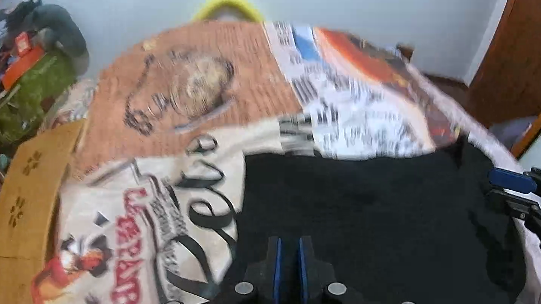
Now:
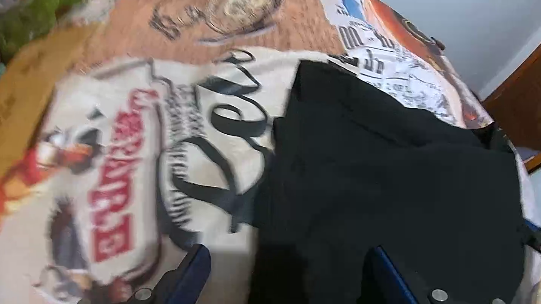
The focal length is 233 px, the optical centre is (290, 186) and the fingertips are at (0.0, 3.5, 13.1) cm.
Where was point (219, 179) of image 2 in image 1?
[200, 273]
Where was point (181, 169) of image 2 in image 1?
[172, 266]
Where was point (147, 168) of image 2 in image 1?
[148, 268]
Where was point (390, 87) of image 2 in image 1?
[347, 134]
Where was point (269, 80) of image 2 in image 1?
[230, 169]
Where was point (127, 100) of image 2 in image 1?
[122, 203]
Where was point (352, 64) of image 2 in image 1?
[305, 124]
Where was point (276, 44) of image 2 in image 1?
[236, 119]
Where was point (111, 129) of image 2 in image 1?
[115, 233]
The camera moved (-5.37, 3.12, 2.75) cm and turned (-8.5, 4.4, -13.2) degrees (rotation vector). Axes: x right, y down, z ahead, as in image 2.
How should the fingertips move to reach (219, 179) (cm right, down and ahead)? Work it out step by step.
In image 1: (200, 273)
Lens distortion: too large to triangulate
Depth by eye ≈ 15.2 cm
Right of the camera ≈ -4.8 cm
Down from the camera ≈ -0.4 cm
From the fingertips = (right, down, depth) - fingertips = (-4.8, -0.4, 15.2) - (0.0, 3.5, 13.1) = (-4.8, -3.9, 2.1) cm
Between the fingers? no
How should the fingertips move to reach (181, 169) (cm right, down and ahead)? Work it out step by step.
In image 1: (172, 266)
Lens distortion: too large to triangulate
Depth by eye ≈ 15.5 cm
Right of the camera ≈ -7.9 cm
Down from the camera ≈ -1.2 cm
From the fingertips = (right, down, depth) - fingertips = (-7.9, -1.2, 15.5) - (0.0, 3.5, 13.1) = (-7.9, -4.7, 2.4) cm
Between the fingers? no
